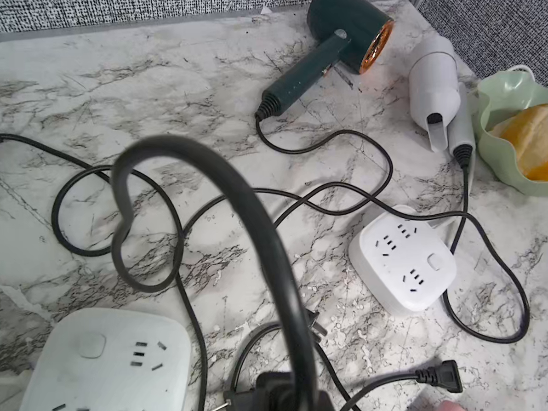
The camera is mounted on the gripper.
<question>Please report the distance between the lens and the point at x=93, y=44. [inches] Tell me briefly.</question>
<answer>In this image, the depth of the point at x=93, y=44 is roughly 14.9 inches.</answer>
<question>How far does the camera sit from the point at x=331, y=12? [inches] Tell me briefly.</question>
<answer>Looking through the camera, the point at x=331, y=12 is about 17.5 inches away.</answer>
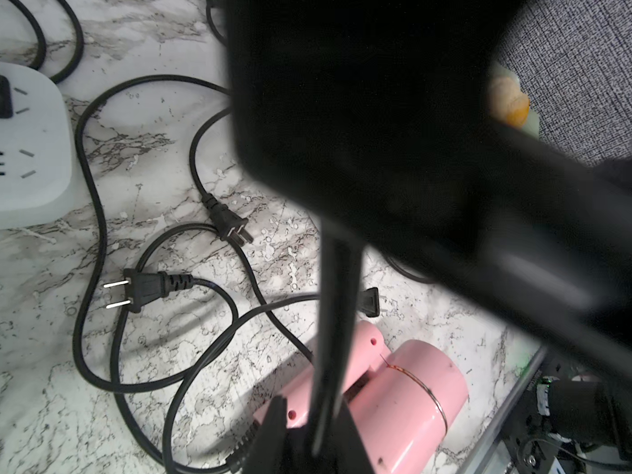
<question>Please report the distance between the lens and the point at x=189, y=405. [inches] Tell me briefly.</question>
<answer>In this image, the depth of the point at x=189, y=405 is roughly 8.0 inches.</answer>
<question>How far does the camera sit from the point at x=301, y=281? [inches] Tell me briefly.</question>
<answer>Looking through the camera, the point at x=301, y=281 is about 10.9 inches away.</answer>
